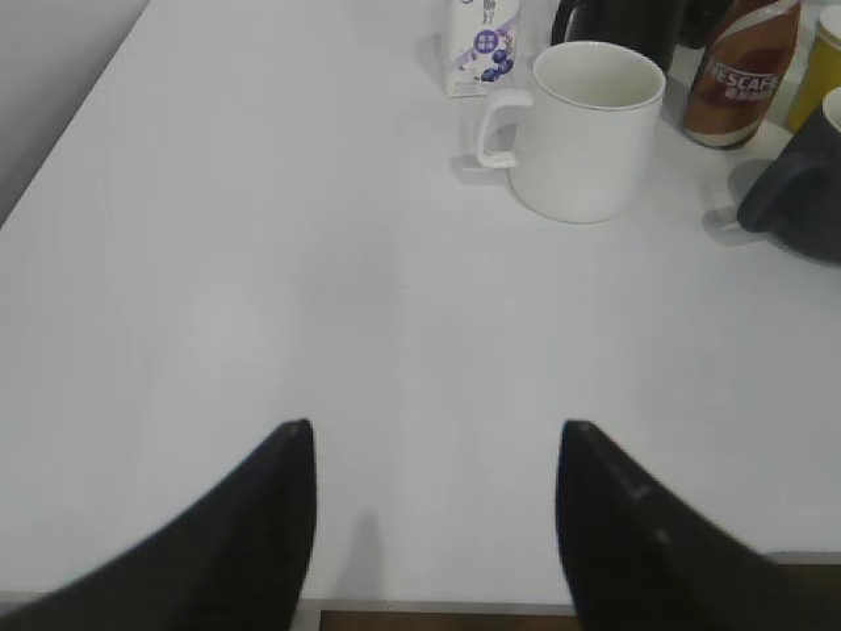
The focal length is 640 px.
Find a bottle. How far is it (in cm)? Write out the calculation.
Pixel: (749, 53)
Opposite edges: (705, 51), (779, 84)
Size in pixels = √((779 - 705)² + (84 - 51)²) = 81 px
Physical size ≈ 5.6 cm
Depth = focal length × physical size / size in pixels = 640 × 5.6 / 81 = 44.2 cm
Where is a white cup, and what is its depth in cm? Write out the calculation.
Pixel: (588, 128)
Opposite edges: (543, 215), (589, 42)
Size in pixels = √((589 - 543)² + (215 - 42)²) = 179 px
Physical size ≈ 11.7 cm
Depth = focal length × physical size / size in pixels = 640 × 11.7 / 179 = 41.8 cm
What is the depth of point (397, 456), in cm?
31.8
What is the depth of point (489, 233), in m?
0.428
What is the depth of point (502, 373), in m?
0.352
